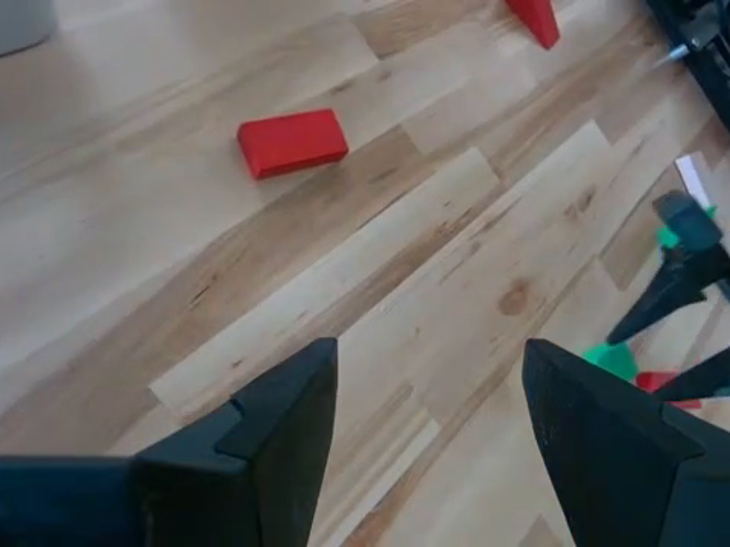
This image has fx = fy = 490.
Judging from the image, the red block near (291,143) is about 6.4 cm long.
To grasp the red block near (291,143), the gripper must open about 3.3 cm.
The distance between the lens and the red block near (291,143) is 29.5 cm.
